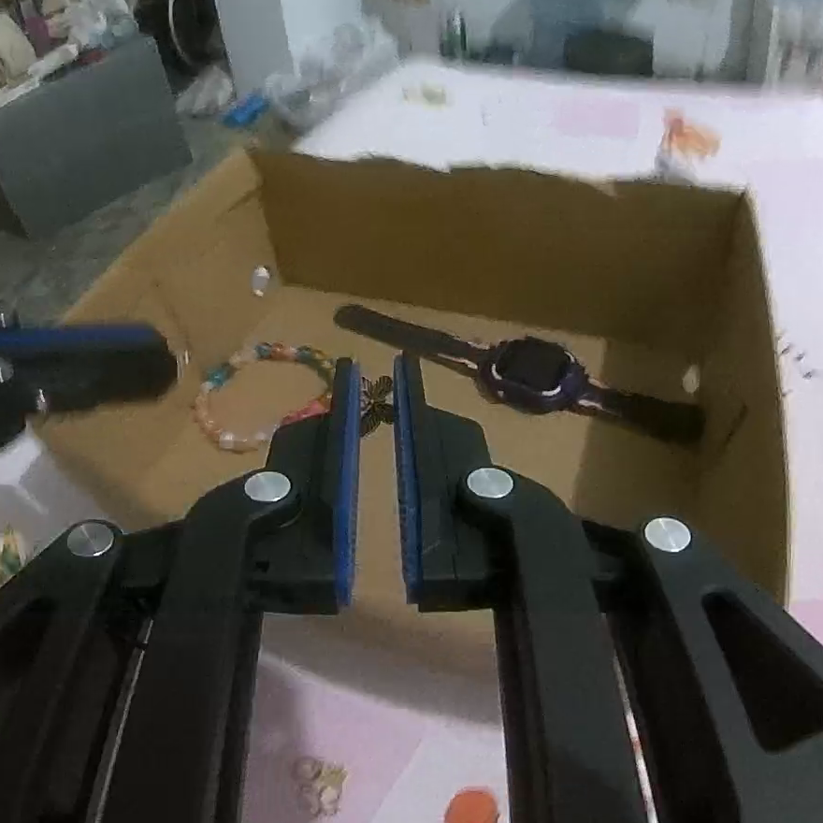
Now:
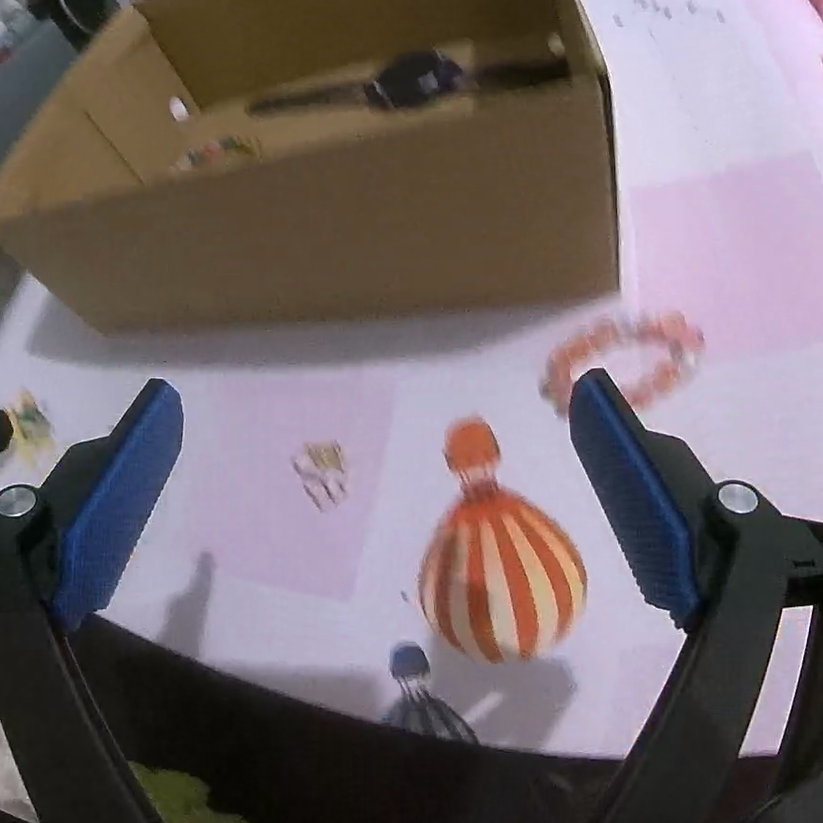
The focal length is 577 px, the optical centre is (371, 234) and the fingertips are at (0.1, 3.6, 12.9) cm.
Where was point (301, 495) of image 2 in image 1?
[292, 797]
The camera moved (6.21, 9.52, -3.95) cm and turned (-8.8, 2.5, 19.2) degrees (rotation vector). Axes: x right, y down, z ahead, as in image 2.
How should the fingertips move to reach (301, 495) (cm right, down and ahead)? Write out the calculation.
Match in image 1: (292, 797)
Lens distortion: too large to triangulate
Depth by eye ≈ 21.9 cm
Right of the camera ≈ -2.9 cm
Down from the camera ≈ 10.7 cm
Offset = (right, down, depth) - fingertips = (-2.9, 10.7, 21.9) - (0.1, 3.6, 12.9) = (-3.0, 7.1, 9.0) cm
Between the fingers? no
